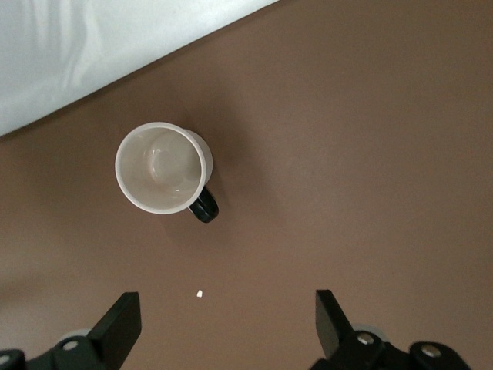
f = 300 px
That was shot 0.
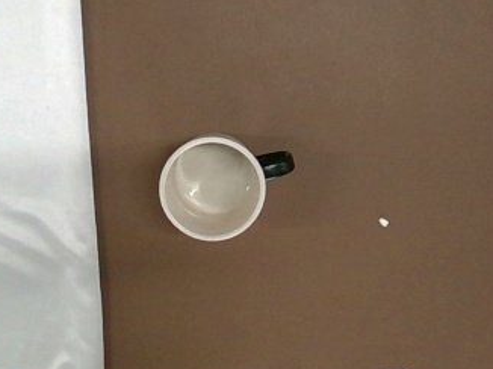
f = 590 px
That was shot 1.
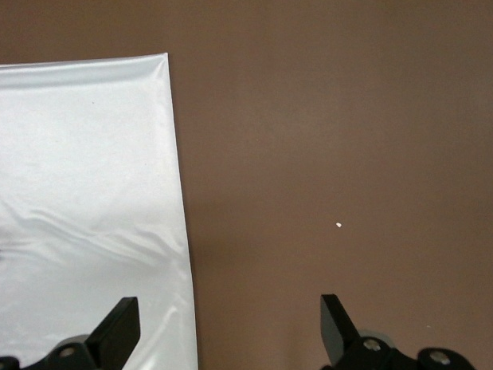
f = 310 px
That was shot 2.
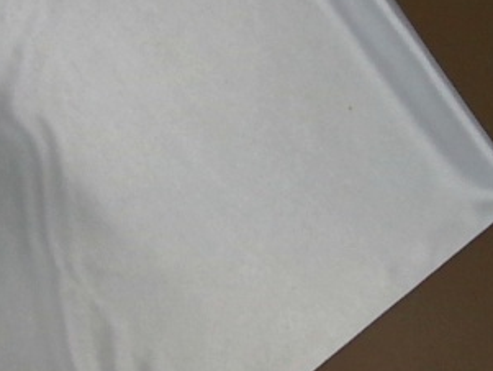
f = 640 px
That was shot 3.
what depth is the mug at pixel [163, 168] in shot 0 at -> Around 38.6 centimeters.
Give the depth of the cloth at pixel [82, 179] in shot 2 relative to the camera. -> Around 58.8 centimeters.
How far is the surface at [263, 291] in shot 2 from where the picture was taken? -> Around 61.3 centimeters.
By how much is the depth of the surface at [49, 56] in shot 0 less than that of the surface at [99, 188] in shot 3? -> 10.6 centimeters.
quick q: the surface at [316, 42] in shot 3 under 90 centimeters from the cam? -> Yes.
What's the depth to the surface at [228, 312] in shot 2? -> Around 61.5 centimeters.
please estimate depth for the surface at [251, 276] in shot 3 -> Around 50.1 centimeters.
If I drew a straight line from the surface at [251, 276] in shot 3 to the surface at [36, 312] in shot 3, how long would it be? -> Around 16.8 centimeters.
